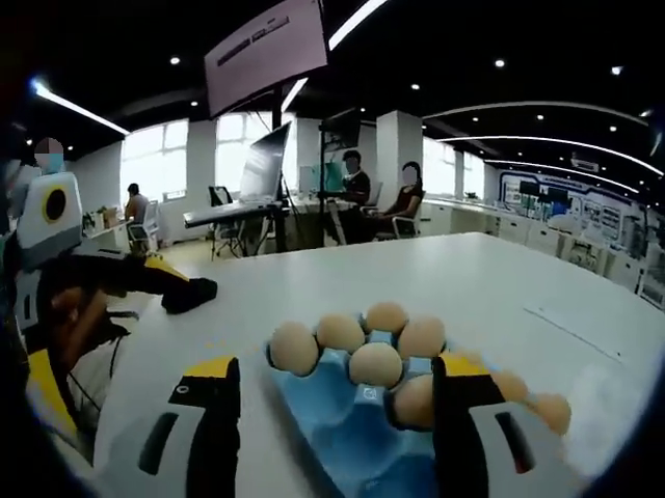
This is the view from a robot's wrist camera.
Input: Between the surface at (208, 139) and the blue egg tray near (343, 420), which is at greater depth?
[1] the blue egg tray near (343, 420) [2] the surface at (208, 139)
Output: 2
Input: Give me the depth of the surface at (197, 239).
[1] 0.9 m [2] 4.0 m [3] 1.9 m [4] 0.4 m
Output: 2
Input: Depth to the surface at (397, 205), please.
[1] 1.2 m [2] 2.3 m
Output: 2
